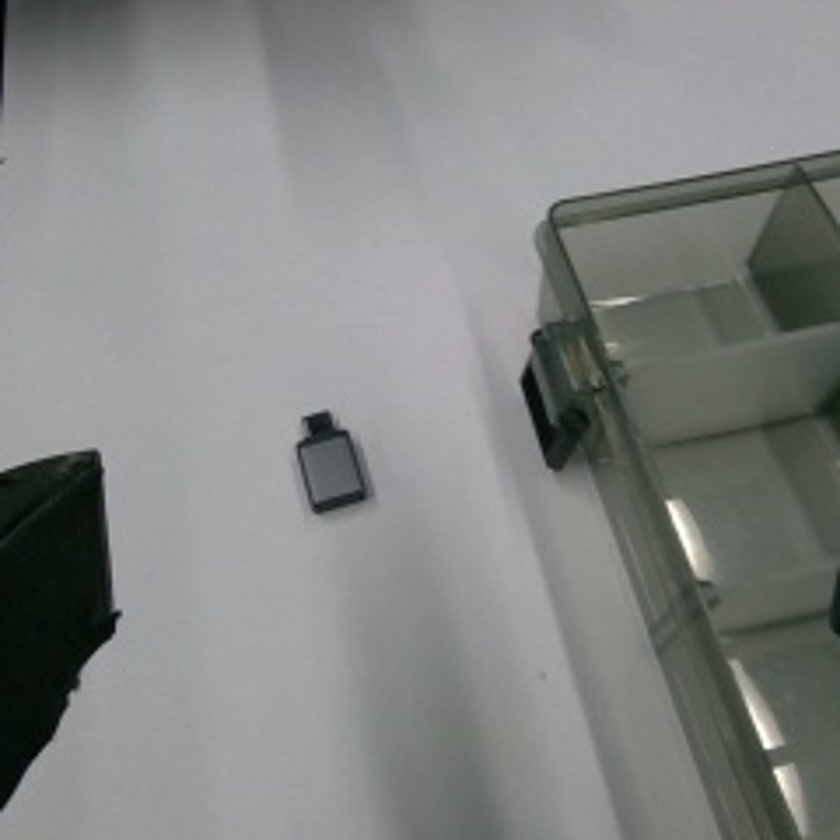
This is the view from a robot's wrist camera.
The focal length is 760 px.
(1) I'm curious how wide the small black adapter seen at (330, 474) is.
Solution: Roughly 0.6 in.
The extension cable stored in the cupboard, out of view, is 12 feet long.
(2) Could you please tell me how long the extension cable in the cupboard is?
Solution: The extension cable in the cupboard is 12 feet long.
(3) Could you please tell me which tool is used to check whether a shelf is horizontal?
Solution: A spirit level.
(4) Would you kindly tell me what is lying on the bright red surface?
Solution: The surface is actually whitish-grey, not red.
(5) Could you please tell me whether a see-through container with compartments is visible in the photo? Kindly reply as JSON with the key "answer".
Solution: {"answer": "yes"}
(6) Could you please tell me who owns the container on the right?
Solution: Sorry, the photo can't show that.
